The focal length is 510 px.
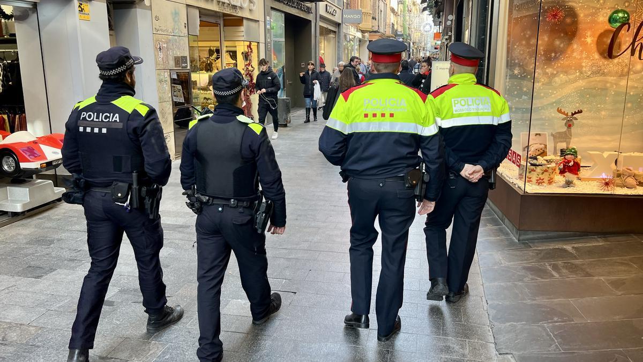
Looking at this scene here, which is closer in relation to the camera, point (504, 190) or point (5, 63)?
point (504, 190)

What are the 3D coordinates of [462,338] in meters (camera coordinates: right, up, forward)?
(1.03, -1.14, 3.69)

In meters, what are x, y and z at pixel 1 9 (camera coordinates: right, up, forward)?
(-4.72, 2.53, 7.50)

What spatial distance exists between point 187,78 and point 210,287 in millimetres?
8227

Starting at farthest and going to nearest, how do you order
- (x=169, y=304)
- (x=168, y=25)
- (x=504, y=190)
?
(x=168, y=25)
(x=504, y=190)
(x=169, y=304)

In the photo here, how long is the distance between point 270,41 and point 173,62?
618 cm

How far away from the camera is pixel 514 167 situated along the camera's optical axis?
20.9 ft

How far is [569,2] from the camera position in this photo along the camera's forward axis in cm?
668

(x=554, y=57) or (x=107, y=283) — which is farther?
(x=554, y=57)

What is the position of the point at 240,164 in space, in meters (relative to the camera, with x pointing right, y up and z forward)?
(-0.51, 0.10, 3.21)

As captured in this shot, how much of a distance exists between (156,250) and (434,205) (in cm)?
204

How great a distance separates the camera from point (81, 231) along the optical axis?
6.07 metres

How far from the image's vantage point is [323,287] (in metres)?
4.53

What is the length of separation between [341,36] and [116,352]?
25238mm

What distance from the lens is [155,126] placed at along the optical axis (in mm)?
3396

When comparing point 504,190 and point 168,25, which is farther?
point 168,25

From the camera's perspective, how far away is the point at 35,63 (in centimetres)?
774

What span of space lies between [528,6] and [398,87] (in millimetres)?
4284

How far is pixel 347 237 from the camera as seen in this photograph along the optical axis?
231 inches

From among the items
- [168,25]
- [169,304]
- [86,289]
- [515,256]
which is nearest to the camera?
[86,289]

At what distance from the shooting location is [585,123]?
7.07 metres

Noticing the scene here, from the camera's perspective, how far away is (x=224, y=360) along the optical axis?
11.2 feet

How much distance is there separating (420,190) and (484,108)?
100 cm
